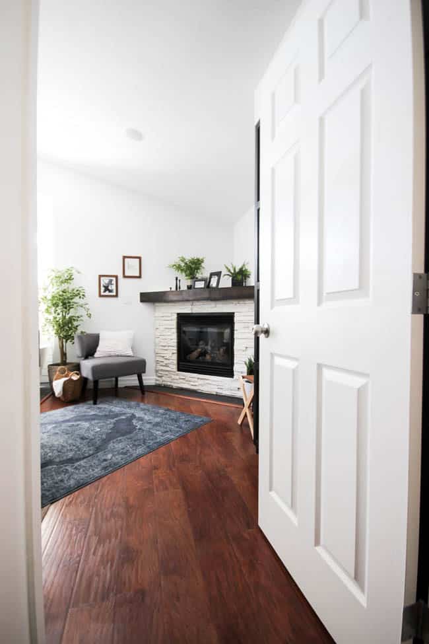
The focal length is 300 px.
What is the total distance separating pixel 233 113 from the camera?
244 cm

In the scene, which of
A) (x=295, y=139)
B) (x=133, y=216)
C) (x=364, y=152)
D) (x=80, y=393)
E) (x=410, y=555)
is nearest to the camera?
(x=410, y=555)

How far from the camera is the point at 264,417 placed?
129 cm

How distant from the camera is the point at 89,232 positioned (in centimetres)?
420

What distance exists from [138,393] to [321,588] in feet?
10.8

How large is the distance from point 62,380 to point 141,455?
1891 millimetres

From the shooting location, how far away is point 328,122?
0.87 m

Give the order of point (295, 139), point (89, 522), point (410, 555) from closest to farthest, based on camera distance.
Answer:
point (410, 555), point (295, 139), point (89, 522)

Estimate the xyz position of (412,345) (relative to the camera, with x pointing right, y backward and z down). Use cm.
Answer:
(40, -60, 5)

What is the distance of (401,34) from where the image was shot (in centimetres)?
62

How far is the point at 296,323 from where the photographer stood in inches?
40.8

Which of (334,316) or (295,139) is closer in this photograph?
(334,316)

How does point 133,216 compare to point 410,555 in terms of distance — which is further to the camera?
point 133,216

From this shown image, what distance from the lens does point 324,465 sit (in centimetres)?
88

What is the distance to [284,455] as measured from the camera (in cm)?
111

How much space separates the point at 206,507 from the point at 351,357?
1162mm

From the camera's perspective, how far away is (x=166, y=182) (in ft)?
12.8

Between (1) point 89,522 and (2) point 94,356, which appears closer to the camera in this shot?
(1) point 89,522

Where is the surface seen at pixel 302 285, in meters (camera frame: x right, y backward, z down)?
(0.30, -0.99, -0.12)

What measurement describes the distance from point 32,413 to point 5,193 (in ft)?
1.43

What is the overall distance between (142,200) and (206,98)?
2.33 metres

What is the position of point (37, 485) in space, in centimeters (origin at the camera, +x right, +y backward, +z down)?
(-38, -64, 35)

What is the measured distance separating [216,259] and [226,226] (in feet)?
1.85
